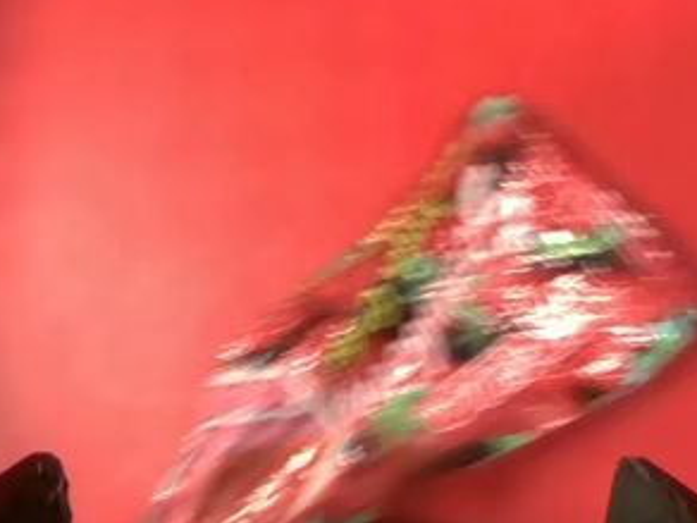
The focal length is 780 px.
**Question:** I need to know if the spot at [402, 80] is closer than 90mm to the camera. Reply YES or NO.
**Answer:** NO

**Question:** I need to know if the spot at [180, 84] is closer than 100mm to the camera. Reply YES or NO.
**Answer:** NO

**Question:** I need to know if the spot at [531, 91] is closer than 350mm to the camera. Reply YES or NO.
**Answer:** YES

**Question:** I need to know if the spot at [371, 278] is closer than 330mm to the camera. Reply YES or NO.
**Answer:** YES

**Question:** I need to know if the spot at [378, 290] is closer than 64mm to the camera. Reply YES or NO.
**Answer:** NO

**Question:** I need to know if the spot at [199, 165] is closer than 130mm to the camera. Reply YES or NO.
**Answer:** NO

